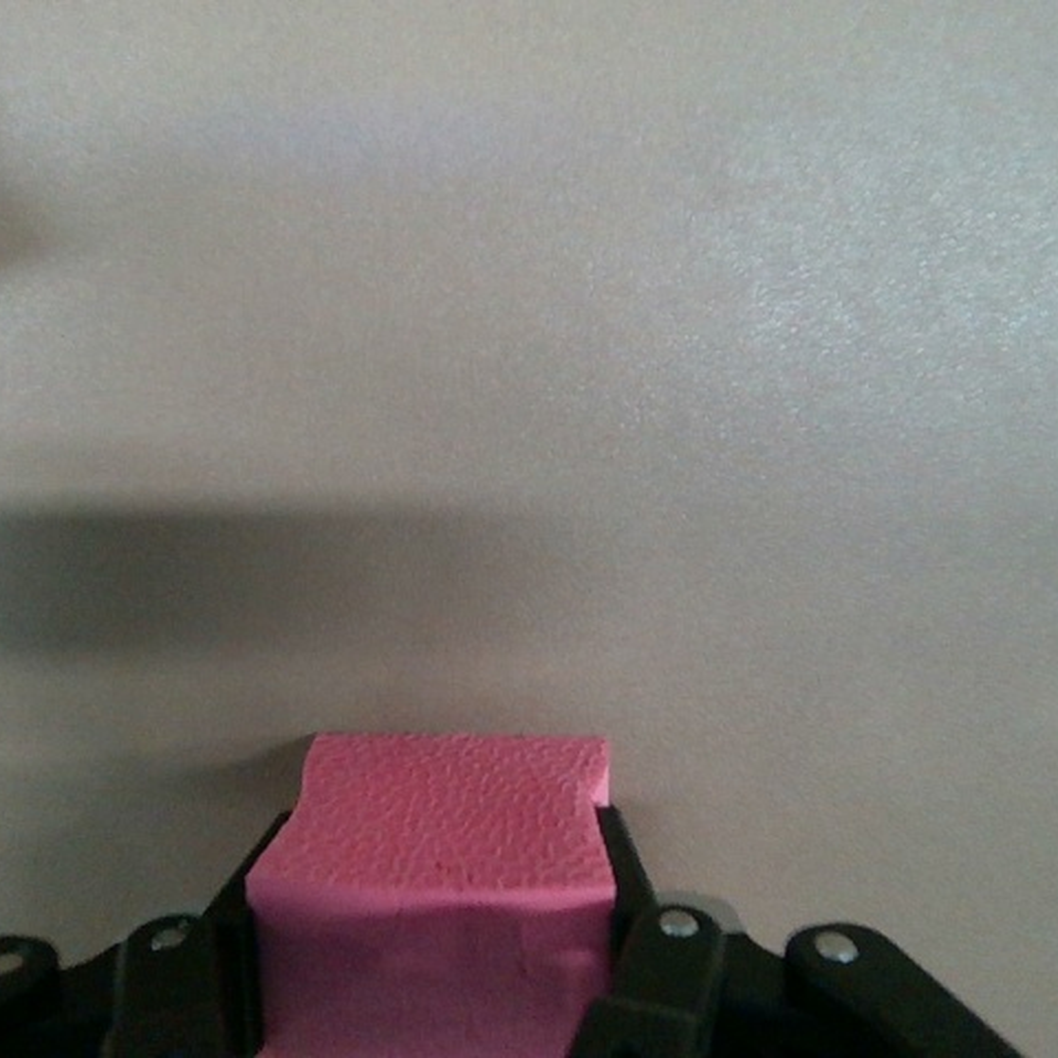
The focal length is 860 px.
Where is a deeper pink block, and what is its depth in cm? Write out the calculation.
Location: (428, 893)
Edges: (247, 895), (613, 895)
Apparent span = 613 − 247 = 366 px
Actual span ≈ 5.1 cm
Distance from the camera = focal length × actual span ÷ apparent span = 860 × 5.1 ÷ 366 = 12.0 cm
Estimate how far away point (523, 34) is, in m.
0.155
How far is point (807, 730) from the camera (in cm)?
17.0
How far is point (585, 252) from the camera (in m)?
0.159
